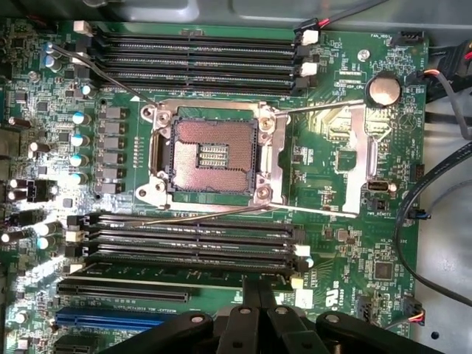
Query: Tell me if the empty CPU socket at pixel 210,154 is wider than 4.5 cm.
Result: Yes.
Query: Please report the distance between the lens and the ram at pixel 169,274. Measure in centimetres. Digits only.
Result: 18.4
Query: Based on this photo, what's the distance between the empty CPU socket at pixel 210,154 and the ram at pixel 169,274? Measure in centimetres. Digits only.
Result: 8.3
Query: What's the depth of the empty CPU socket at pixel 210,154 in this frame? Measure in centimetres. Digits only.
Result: 20.0
